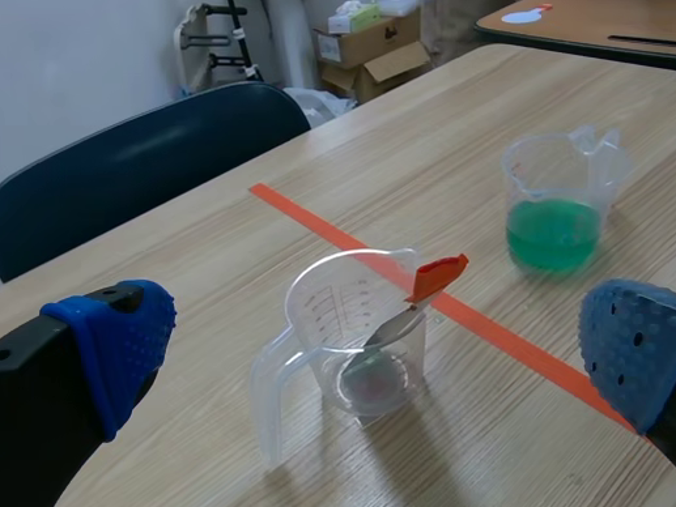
How far from the camera would you say the surface at (398, 285) is in cm? Answer: 35.2
How far is the surface at (558, 490) from where the picture was taken in cm? Answer: 29.0
Which has more distance from the camera: the surface at (200, 105) or the surface at (642, 306)? Answer: surface at (200, 105)
